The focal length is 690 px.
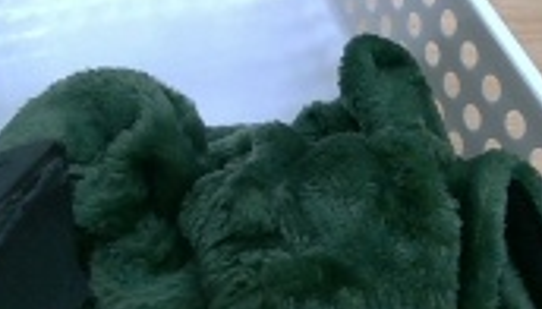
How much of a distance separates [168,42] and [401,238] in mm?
161

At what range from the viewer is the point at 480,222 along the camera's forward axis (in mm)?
154

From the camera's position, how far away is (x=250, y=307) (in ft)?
0.447

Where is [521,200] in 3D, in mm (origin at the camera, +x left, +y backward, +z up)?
(-61, -168, -11)

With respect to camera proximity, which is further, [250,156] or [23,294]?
[250,156]

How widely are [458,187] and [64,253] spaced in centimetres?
9.9

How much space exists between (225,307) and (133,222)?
1.34 inches

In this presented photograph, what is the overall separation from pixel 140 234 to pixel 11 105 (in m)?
0.123

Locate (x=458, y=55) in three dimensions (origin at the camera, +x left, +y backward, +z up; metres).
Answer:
(-0.061, -0.222, 0.032)

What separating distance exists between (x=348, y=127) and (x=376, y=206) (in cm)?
8.0

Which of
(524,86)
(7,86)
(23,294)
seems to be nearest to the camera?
(23,294)

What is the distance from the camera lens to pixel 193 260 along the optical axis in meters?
0.152

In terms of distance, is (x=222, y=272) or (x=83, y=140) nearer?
(x=222, y=272)

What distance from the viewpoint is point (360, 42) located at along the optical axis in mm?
226

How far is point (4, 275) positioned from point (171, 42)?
212 mm

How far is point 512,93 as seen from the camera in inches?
7.93

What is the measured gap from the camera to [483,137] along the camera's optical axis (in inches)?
8.59

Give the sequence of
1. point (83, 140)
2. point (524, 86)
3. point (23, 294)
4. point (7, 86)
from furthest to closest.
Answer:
1. point (7, 86)
2. point (524, 86)
3. point (83, 140)
4. point (23, 294)

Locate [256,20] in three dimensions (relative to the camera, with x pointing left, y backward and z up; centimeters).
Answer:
(0.6, -29.3, 5.8)

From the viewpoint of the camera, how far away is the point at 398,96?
21.6 cm

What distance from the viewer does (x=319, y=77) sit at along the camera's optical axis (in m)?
0.281

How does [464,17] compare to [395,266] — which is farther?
[464,17]

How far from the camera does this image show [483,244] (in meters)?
0.153
